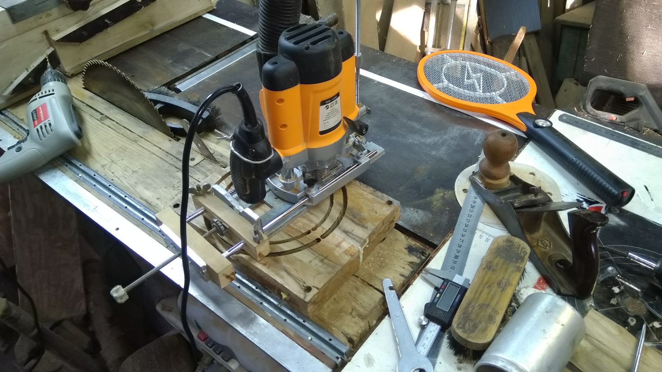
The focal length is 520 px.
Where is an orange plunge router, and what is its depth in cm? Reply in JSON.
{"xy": [314, 113], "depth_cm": 67.4}
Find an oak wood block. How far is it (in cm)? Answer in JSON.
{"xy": [325, 255], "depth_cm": 71.6}
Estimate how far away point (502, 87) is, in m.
1.063
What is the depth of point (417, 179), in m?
0.915
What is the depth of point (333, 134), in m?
0.716
